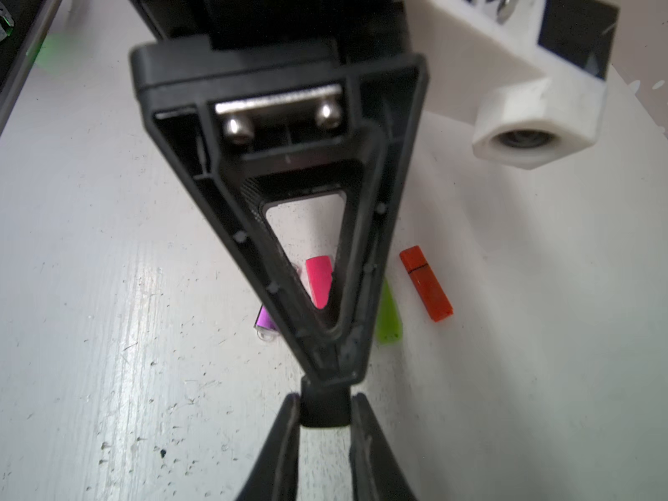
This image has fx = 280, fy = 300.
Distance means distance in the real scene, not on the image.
From the spot at pixel <638, 49> to the spot at pixel <638, 465> it is 53 centimeters.
Depth comparison of the spot at pixel <90, 320> and the spot at pixel <351, 417>: the farther is the spot at pixel <90, 320>.
Checking the spot at pixel <649, 357> against the spot at pixel <638, 49>, the one with less depth is the spot at pixel <649, 357>.
